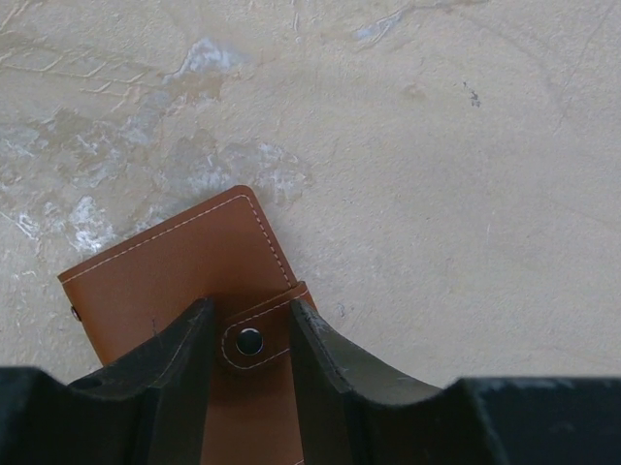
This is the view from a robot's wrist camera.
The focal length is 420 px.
Input: how much further does the gripper need to advance to be level with the brown card holder at (211, 254)
Output: 17 mm
Input: For the next grasp on the brown card holder at (211, 254), shift left or shift right?
Output: left
